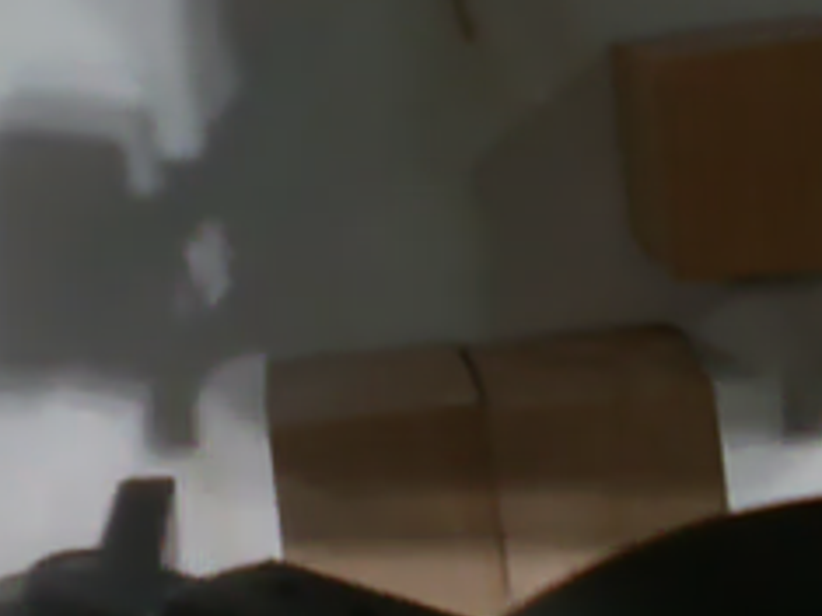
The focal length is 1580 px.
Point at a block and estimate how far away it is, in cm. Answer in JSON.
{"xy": [757, 117], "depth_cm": 20.3}
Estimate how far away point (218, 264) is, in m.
0.237
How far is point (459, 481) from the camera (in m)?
0.211
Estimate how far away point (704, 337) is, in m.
0.236
